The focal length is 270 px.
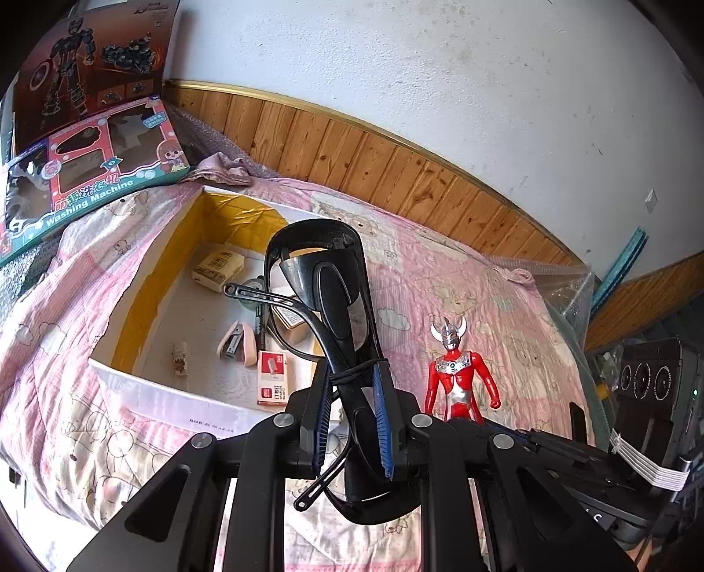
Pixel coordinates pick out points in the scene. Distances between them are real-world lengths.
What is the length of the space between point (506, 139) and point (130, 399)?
36.43 inches

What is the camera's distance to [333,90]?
0.522m

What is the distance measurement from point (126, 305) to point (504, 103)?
87.2cm

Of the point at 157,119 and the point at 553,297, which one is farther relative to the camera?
the point at 553,297

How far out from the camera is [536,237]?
0.777m

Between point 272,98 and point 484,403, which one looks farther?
point 272,98

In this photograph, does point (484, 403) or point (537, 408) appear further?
point (537, 408)

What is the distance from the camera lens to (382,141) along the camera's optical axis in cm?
61.0

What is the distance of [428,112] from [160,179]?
2.116 ft

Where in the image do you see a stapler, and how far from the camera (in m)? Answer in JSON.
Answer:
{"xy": [240, 346], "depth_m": 0.326}

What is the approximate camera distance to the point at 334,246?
0.133 meters

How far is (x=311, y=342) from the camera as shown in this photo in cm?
38.0

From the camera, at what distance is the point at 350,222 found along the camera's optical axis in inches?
26.12

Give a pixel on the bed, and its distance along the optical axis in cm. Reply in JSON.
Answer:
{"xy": [462, 282], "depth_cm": 69.4}

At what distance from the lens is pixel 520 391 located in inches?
19.32

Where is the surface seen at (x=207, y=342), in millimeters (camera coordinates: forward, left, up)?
(320, 192, -58)

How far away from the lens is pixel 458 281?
685 mm

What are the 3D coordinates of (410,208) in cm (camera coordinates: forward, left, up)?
(74.9, -17.2, 26.2)

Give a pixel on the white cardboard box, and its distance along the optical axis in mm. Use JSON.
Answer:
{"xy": [145, 387], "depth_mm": 158}

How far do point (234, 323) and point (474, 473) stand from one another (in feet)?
1.093
